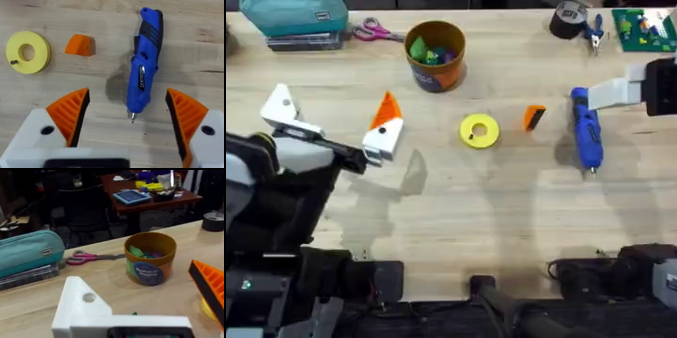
[request] What's the distance from my viewpoint to pixel (x=200, y=13), in meters?
[reply] 0.337 metres
[request] What's the distance from my viewpoint to the screwdriver located at (x=145, y=70), in meters?
[reply] 0.320 metres
[request] What's the distance from my viewpoint to pixel (x=71, y=32), in meters?
[reply] 0.369 metres
[request] What's the distance from my viewpoint to pixel (x=66, y=59), in meters?
[reply] 0.378 metres
